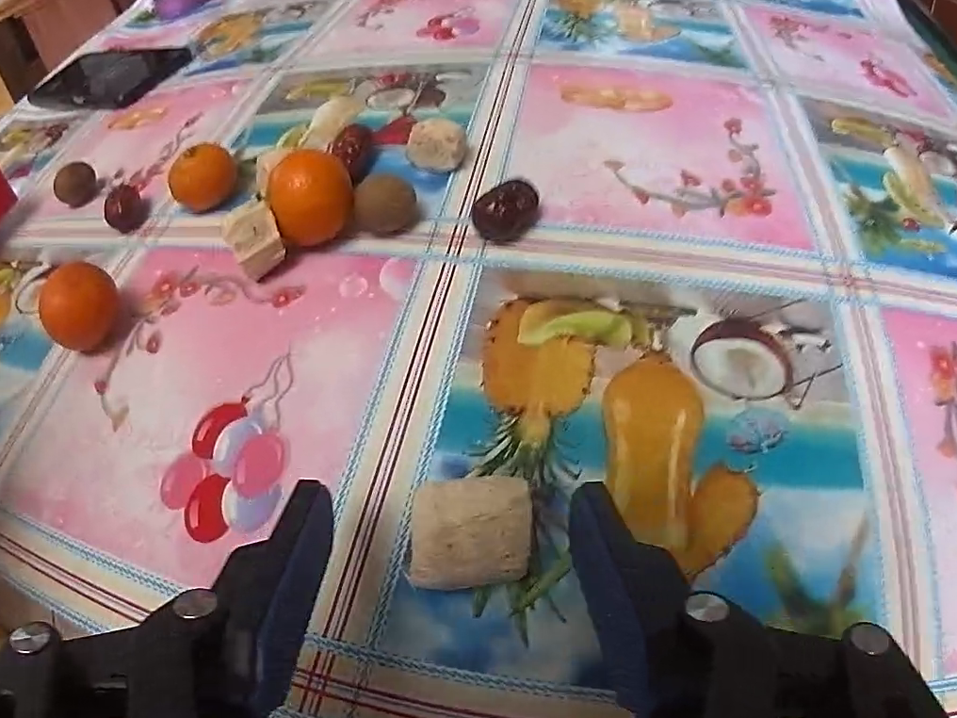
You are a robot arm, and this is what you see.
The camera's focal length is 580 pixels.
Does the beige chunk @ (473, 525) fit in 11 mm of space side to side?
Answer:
No
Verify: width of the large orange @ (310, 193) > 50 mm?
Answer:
No
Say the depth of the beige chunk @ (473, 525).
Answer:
About 121 mm
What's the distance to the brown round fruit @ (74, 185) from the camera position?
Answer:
About 256 mm
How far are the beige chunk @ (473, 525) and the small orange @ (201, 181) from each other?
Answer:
About 184 mm
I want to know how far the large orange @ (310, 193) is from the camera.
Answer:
About 189 mm
